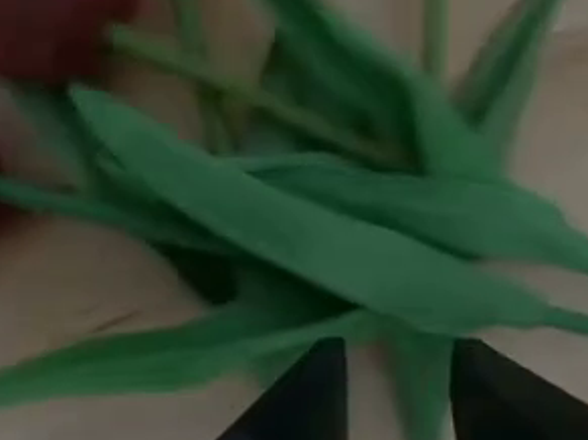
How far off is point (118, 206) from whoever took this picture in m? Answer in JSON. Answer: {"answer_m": 0.133}
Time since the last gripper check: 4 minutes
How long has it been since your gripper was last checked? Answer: It has been 4 minutes since my gripper was last checked.
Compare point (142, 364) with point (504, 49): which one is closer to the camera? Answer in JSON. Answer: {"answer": "point (142, 364)"}
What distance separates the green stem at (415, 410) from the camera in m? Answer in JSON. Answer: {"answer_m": 0.147}
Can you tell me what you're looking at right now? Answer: I see a blurry close-up of long green leaves and stems lying on a pale surface, with a dark red shape in the upper left corner and my dark gripper tips at the bottom.
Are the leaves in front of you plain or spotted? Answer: Plain
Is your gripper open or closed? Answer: Open
